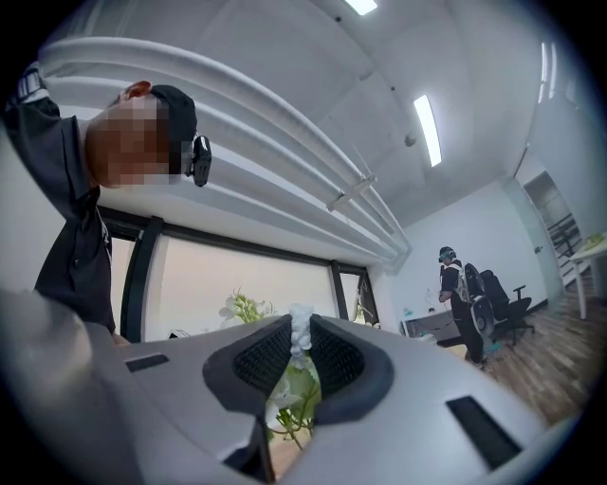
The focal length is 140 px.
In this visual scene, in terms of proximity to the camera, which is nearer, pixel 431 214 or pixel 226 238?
pixel 226 238

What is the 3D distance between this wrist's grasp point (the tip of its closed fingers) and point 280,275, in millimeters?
1107

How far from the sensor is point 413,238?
2.406 metres

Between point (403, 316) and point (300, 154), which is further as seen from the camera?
point (403, 316)

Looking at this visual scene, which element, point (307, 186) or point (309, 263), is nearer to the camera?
point (307, 186)

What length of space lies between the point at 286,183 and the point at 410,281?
2.750m

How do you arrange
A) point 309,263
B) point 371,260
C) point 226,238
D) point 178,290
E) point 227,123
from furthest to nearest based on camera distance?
1. point 371,260
2. point 309,263
3. point 226,238
4. point 178,290
5. point 227,123

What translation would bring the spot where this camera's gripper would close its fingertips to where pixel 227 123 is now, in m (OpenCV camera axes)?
(-0.323, -0.568, 0.365)

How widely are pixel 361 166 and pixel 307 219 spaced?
62.45 inches

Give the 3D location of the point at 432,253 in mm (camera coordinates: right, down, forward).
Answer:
(2344, 211, 2075)

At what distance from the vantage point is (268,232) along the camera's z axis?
935 mm

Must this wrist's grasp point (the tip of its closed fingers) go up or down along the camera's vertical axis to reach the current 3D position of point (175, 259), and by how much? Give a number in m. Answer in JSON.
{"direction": "down", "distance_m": 0.051}

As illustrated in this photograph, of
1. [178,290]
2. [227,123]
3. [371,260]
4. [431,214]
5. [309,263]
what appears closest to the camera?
[227,123]

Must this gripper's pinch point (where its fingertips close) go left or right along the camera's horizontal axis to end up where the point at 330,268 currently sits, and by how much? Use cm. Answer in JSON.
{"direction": "right", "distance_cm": 32.2}

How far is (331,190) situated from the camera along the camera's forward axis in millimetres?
938

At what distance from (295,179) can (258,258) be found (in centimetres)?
65.8

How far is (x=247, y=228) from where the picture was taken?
0.865 meters

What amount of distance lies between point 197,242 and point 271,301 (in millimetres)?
671

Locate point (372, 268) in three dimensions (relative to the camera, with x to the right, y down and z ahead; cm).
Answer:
(107.4, 41.6, 207.2)

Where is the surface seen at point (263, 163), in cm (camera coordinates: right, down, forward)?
(-20.7, -40.9, 67.5)

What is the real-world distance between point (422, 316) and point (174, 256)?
328.8 cm

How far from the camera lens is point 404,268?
2.415 meters

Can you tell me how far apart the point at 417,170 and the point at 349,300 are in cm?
260.8

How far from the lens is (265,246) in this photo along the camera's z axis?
3.633ft

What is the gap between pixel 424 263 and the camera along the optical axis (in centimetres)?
214.4

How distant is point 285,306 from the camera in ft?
3.547

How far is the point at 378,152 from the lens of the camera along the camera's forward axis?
1784 millimetres
